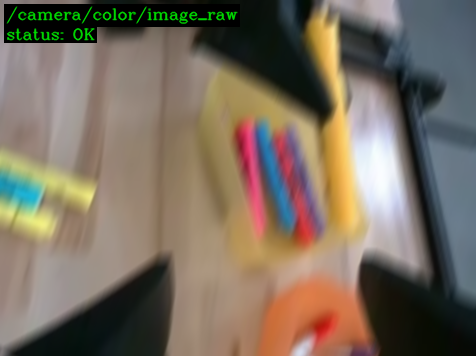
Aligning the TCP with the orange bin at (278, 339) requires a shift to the right.
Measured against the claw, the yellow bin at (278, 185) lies right.
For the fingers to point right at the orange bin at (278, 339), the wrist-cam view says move down.
